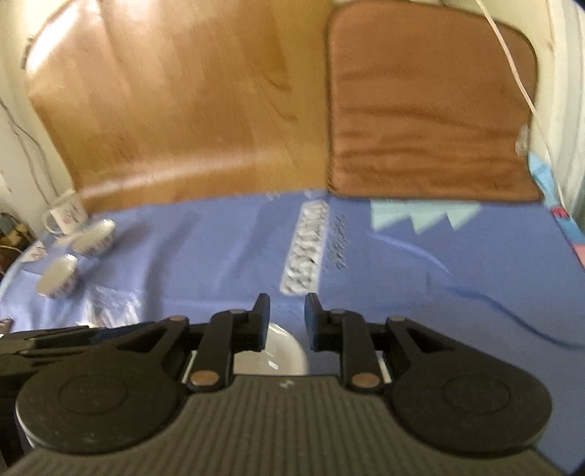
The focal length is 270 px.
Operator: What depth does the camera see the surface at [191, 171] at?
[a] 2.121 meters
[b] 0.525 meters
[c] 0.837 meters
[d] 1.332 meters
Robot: [b]
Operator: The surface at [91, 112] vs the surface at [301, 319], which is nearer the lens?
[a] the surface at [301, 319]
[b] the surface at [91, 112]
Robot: [a]
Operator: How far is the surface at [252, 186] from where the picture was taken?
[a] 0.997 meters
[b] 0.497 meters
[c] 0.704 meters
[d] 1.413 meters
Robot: [b]
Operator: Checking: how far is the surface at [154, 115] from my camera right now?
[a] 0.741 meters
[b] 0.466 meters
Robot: [b]
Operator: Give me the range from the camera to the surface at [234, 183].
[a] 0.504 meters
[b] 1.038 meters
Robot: [a]
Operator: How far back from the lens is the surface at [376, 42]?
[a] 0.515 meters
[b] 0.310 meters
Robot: [b]
